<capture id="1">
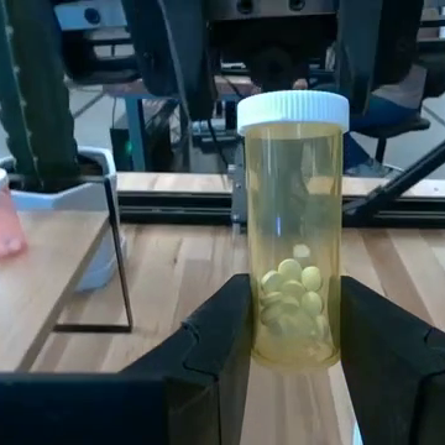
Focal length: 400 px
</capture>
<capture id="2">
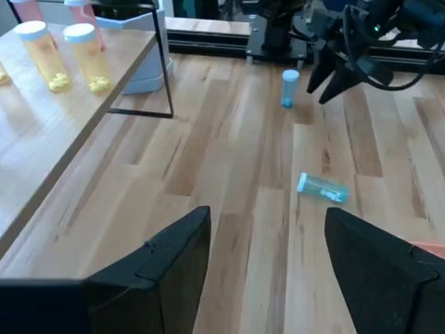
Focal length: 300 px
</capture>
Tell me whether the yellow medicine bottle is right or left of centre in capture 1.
right
